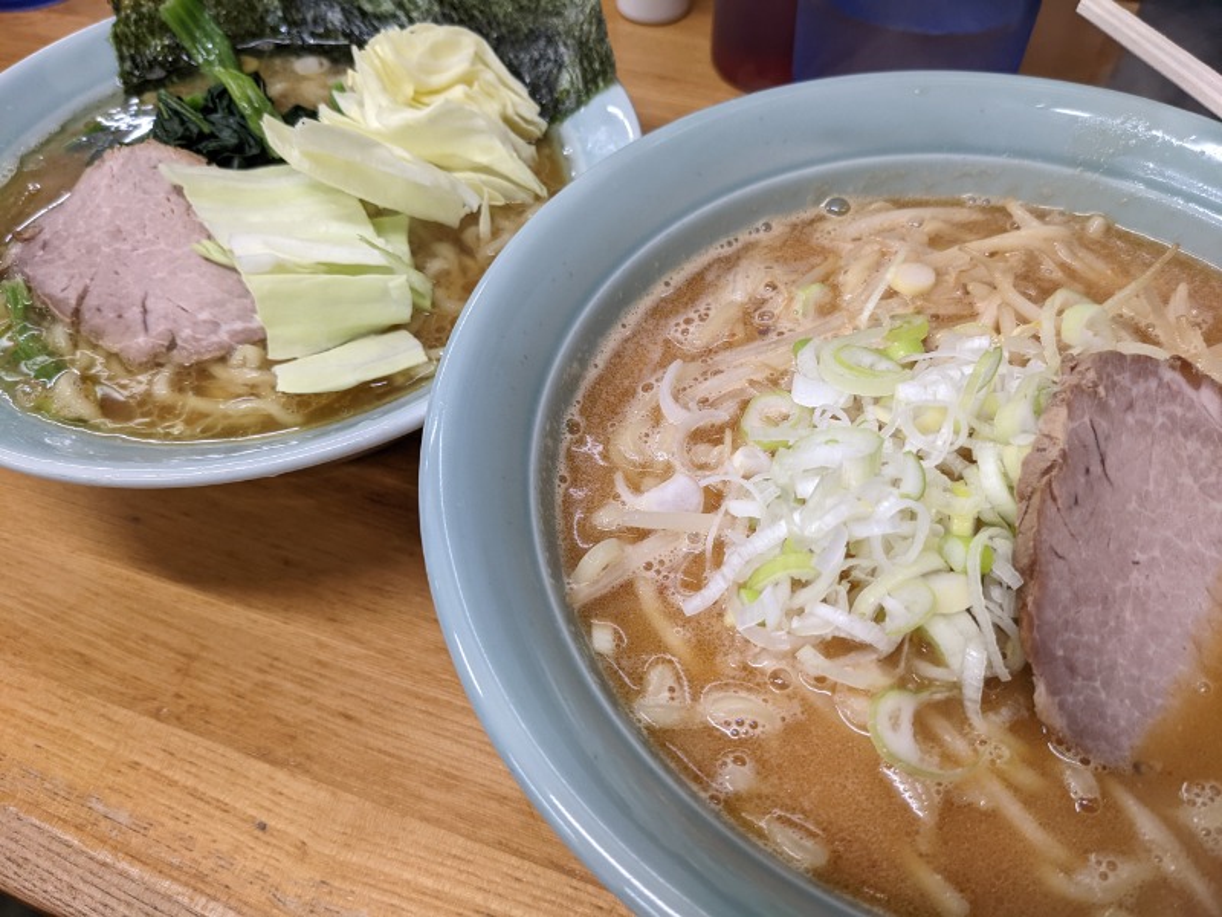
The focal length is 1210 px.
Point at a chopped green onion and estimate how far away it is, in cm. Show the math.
Location: (860, 369)
Endpoints: (819, 358), (903, 379)
Apparent span = sqrt((903 - 819)^2 + (379 - 358)^2) = 87 px
Physical span ≈ 2.1 cm
Depth = focal length * physical span / apparent span = 1210 * 2.1 / 87 = 29.2 cm
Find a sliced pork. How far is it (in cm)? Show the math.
Location: (135, 266)
Endpoints: (67, 196), (226, 352)
Apparent span = sqrt((226 - 67)^2 + (352 - 196)^2) = 223 px
Physical span ≈ 6.6 cm
Depth = focal length * physical span / apparent span = 1210 * 6.6 / 223 = 35.8 cm
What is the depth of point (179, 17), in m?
0.413
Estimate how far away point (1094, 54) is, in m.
0.447
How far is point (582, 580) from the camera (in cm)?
27.7
